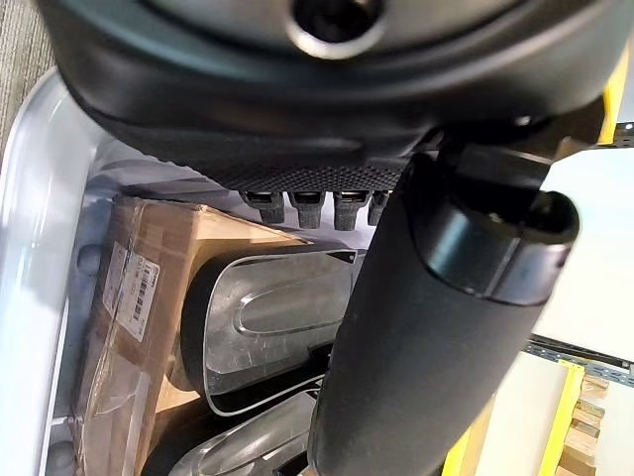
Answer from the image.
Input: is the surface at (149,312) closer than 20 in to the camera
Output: Yes.
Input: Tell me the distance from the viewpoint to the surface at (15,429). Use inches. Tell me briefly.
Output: Looks like 5.8 in.
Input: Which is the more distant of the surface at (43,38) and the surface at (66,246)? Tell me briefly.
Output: Farther: the surface at (43,38)
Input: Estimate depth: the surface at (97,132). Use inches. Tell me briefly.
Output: 6.3 in, roughly.
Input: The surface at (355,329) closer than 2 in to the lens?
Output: No.
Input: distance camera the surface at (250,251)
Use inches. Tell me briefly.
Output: Estimated at 10.9 in.
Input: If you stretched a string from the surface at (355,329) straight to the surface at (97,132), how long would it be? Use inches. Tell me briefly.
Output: Best guess: 7.0 in.
